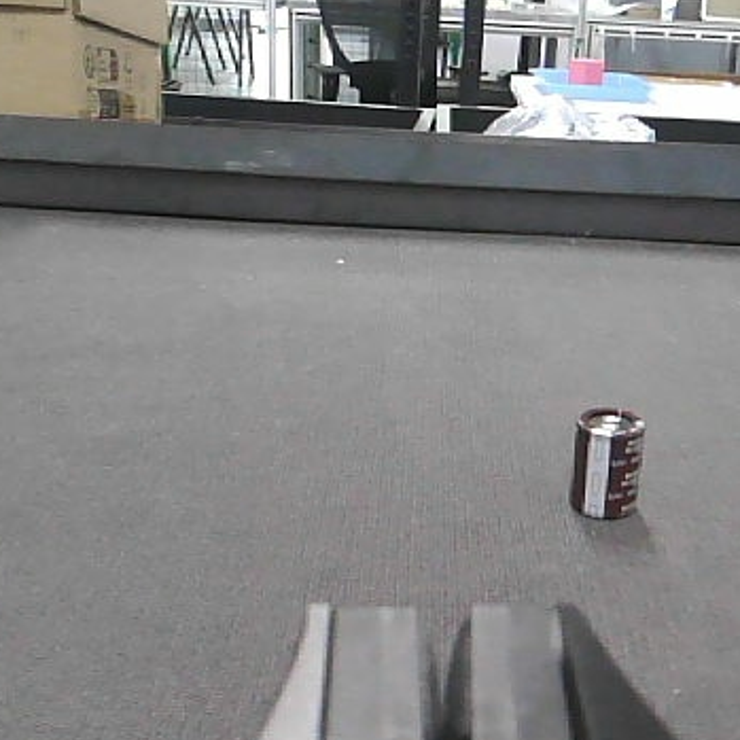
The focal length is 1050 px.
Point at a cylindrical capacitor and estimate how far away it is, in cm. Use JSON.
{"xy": [609, 433], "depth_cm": 44.5}
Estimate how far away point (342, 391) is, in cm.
58.9
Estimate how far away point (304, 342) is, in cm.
65.4
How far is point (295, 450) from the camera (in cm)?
51.7
